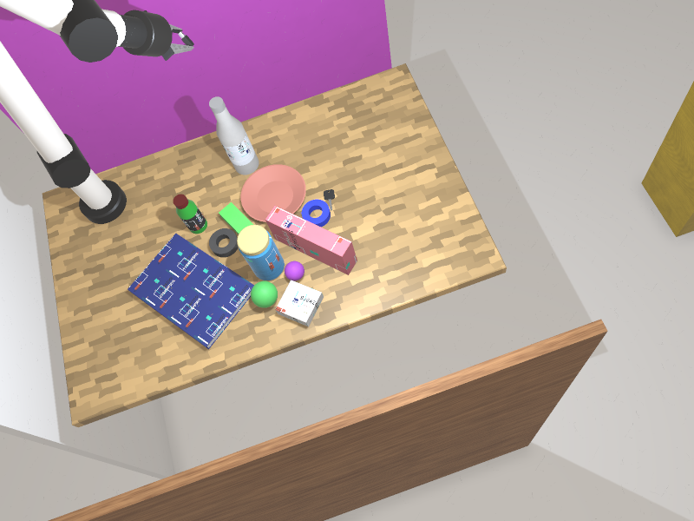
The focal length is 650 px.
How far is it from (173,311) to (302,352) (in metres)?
0.752

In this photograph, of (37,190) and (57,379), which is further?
(37,190)

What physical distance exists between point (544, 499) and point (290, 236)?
1072 millimetres

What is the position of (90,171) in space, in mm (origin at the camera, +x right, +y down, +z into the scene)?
(-567, -197, 1432)

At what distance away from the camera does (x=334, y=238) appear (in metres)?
1.324

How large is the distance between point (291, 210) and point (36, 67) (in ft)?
2.215

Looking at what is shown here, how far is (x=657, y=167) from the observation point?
6.667 ft

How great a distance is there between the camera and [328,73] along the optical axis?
180.7 cm

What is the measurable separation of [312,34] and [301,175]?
42.8cm

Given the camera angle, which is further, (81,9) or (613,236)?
(613,236)

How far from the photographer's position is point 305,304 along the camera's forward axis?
52.92 inches

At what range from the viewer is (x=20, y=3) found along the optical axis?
0.982m

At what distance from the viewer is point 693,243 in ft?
6.745

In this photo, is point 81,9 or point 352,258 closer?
point 81,9

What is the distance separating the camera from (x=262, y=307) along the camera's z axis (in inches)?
53.71

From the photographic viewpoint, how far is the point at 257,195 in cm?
150.2

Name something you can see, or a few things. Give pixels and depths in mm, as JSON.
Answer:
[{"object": "ball", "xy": [294, 271], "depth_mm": 1366}, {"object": "box", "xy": [311, 240], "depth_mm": 1329}]

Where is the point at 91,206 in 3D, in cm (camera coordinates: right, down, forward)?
(-59.1, -12.6, 150.0)
